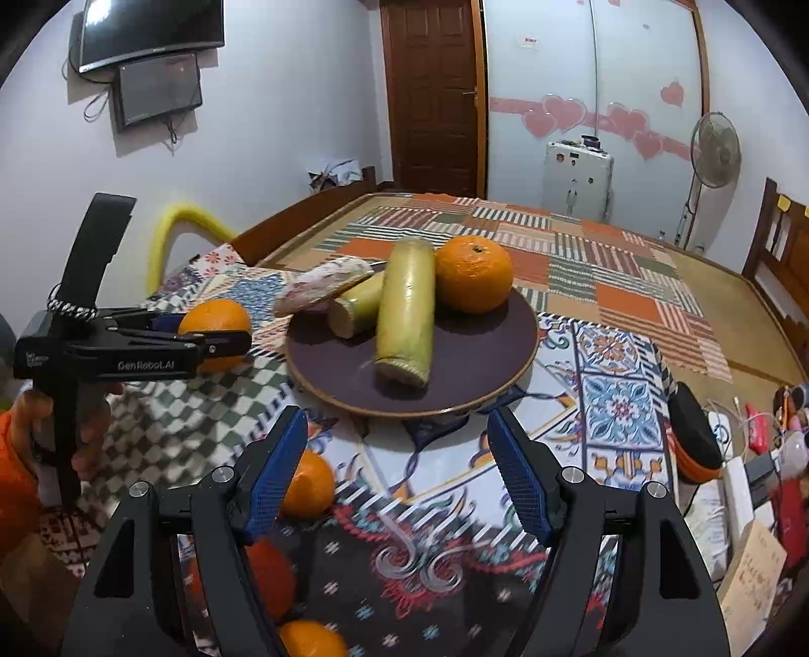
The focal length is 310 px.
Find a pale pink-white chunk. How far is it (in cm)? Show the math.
Pixel: (324, 286)
Endpoints: (312, 269), (327, 300)
Size in pixels = sqrt((327 - 312)^2 + (300 - 269)^2) = 34 px
Actual size ≈ 2.6 cm
Distance from the camera = focal length * actual size / size in pixels = 310 * 2.6 / 34 = 23.7 cm
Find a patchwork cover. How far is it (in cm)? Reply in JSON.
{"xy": [582, 243], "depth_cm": 83.4}
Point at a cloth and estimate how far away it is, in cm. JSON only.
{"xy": [615, 400], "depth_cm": 18.5}
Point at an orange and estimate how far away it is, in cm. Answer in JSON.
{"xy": [215, 324], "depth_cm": 20.0}
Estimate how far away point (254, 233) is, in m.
0.78
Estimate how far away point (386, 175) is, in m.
2.65
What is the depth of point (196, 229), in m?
1.14
